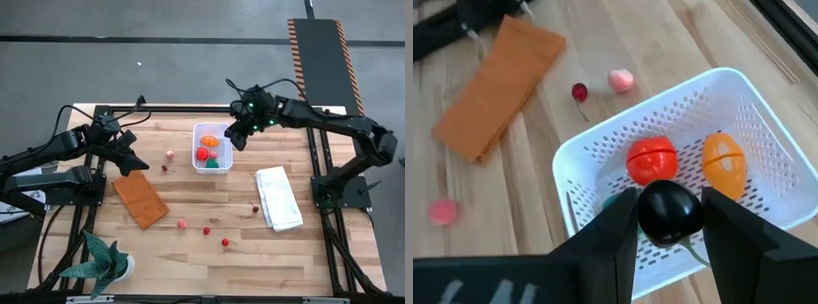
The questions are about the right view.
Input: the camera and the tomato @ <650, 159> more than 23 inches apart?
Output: no
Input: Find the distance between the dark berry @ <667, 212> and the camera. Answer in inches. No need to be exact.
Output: 4
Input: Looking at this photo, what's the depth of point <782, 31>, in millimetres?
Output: 329
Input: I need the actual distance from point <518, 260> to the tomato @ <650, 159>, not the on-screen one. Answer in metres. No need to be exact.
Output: 0.24
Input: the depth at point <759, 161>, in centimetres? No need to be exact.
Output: 27
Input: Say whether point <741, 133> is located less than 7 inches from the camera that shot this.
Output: no
